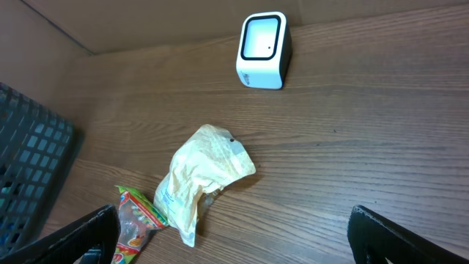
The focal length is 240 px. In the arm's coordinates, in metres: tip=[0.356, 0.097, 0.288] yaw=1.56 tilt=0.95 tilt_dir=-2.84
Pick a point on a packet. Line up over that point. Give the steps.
Packet: pixel (210, 162)
Where the gripper would land: (314, 238)
Gap right in the image ~ -0.144 m
Gap up in the image ~ 0.116 m
Image right, in the arm's axes = (cos(yaw), sin(yaw)) = (cos(1.56), sin(1.56)) = (0.011, 1.000)
Image up, in the arm's axes = (-sin(yaw), cos(yaw)) = (-1.000, 0.011)
Move = gap right * image right + gap up * image up = -0.144 * (0.011, 1.000) + 0.116 * (-1.000, 0.011) = (-0.118, -0.143) m
Target = tip + move = (0.356, 0.097) + (-0.118, -0.143) = (0.238, -0.046) m
Length of the move = sqrt((-0.118)**2 + (-0.143)**2) = 0.185 m
Lined up before moving (within 0.02 m)? 0.185 >= 0.02, so no
